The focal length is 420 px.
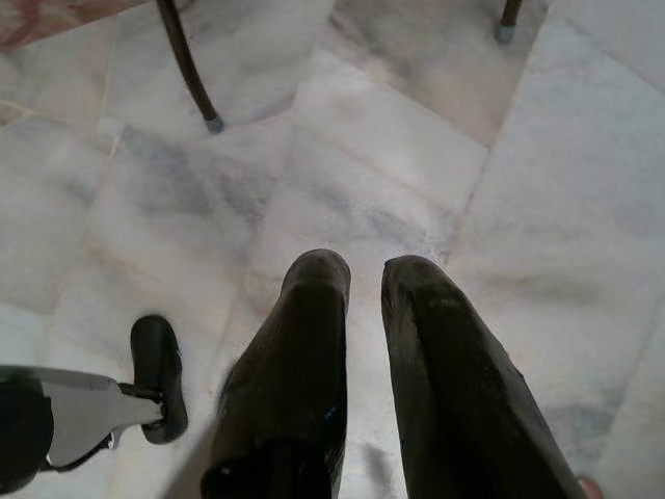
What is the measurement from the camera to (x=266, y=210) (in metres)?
0.638

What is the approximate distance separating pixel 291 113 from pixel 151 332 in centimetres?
39.4

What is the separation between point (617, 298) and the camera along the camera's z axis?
62.0 cm

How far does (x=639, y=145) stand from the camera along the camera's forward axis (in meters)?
0.620

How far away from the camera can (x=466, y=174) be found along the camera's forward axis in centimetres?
62.8

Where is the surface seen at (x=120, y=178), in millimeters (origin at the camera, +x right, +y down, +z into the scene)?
(-324, -102, 648)

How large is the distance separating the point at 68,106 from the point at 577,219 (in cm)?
80.4

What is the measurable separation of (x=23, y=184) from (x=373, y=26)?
60.0cm

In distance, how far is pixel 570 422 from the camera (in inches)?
24.36

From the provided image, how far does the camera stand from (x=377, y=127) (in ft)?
2.081

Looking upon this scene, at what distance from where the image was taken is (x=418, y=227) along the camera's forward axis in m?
0.629

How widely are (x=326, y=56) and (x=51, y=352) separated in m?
0.628

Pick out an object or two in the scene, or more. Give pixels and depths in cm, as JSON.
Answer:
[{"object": "floor", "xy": [416, 157], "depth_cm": 63.1}]

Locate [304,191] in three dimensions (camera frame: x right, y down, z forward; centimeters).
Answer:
(-3.6, -7.9, 63.6)

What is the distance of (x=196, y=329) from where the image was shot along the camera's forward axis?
63.9 centimetres
